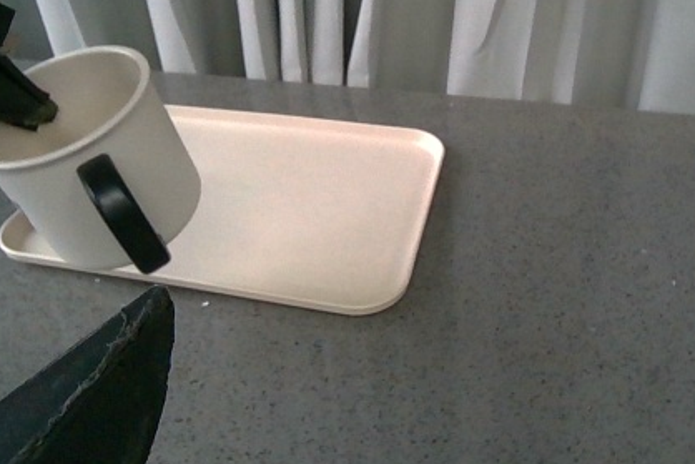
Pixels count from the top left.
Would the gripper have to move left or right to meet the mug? The answer is left.
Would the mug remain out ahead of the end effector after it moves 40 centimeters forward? No.
